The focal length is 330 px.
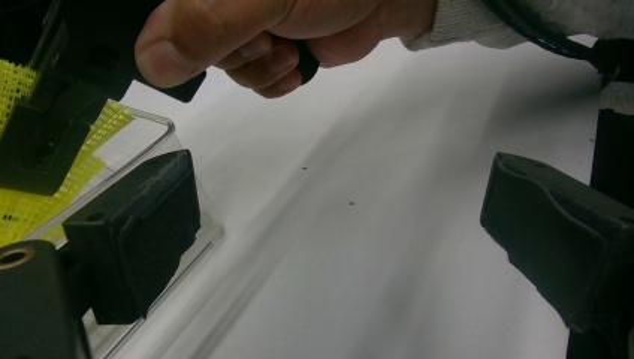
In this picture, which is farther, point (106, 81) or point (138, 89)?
point (138, 89)

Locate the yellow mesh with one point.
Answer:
(30, 196)

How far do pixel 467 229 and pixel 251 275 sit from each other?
0.396 feet

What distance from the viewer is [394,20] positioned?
168 millimetres

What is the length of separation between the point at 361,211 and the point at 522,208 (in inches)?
4.85

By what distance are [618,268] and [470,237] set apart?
4.75 inches

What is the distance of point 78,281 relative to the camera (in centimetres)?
6.2

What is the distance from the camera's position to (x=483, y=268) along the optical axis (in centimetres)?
16.1

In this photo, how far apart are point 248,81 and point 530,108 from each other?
216 millimetres

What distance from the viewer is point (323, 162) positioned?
0.235m

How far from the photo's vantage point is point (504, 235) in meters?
0.084

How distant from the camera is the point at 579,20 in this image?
7.09 inches

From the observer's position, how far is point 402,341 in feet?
0.466

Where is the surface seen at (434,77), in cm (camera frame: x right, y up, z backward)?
(10.8, 9.5, -29.9)

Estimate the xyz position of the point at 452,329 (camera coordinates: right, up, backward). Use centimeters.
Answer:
(6.0, -6.7, -14.3)

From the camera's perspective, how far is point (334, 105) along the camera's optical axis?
11.30 inches

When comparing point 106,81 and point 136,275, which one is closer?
point 136,275

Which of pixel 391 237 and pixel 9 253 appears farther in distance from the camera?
pixel 391 237
